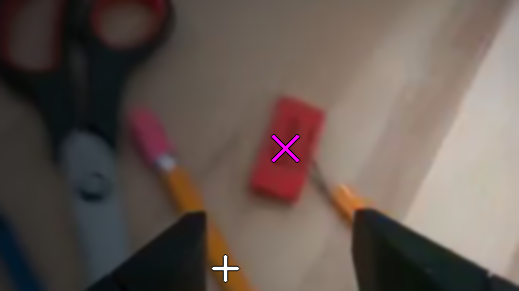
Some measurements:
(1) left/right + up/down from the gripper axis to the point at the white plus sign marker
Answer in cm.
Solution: 1.2 cm to the left and 4.1 cm down, then it's aligned.
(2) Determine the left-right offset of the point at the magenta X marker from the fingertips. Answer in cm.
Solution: 1.1 cm to the right, roughly.
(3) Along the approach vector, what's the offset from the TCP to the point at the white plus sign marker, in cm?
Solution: 4.5 cm forward.
